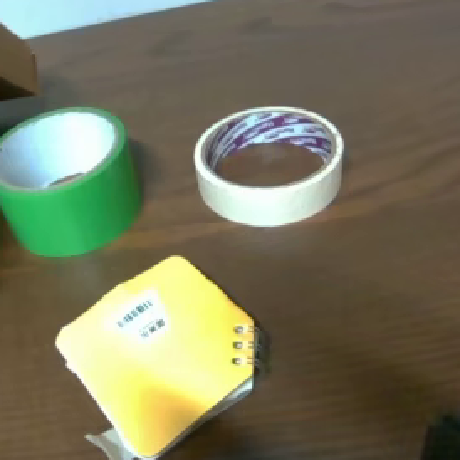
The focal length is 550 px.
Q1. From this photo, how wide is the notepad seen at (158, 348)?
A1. 8.0 centimeters

